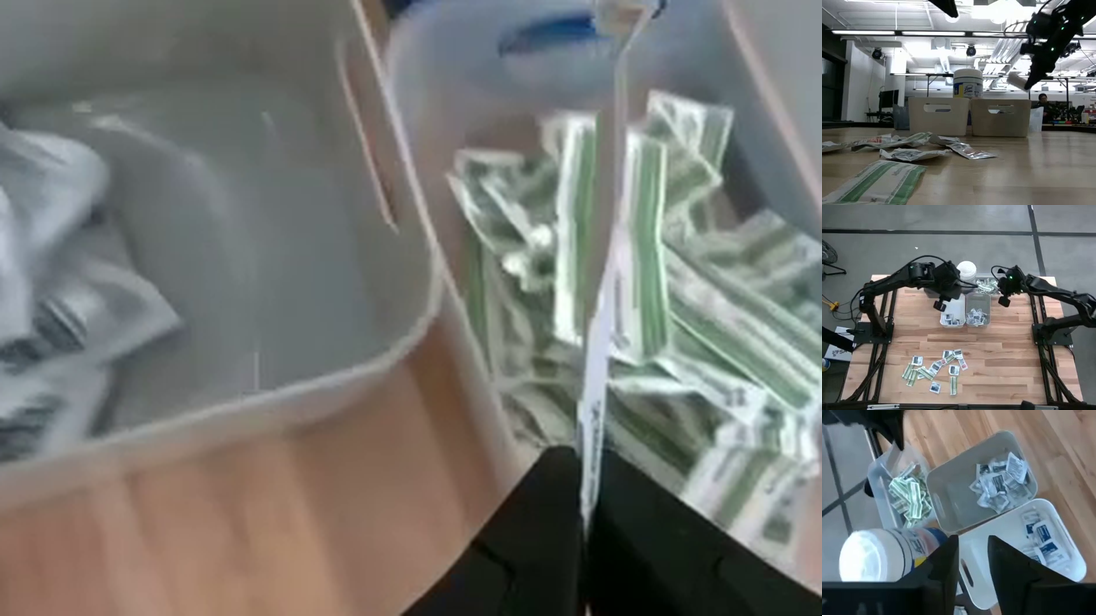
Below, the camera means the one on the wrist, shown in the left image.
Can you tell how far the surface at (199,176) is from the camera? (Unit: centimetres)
25.9cm.
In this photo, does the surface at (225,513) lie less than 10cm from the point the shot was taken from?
No.
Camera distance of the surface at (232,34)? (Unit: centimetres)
25.2cm.
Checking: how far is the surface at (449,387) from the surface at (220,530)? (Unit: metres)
0.081m.
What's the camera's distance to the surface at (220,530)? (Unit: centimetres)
23.0cm.
